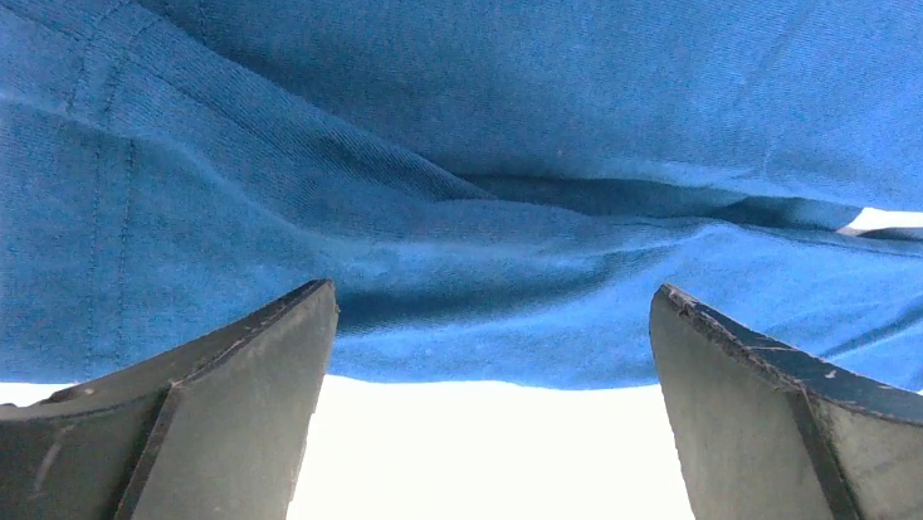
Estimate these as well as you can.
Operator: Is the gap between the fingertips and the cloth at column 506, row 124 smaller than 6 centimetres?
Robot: yes
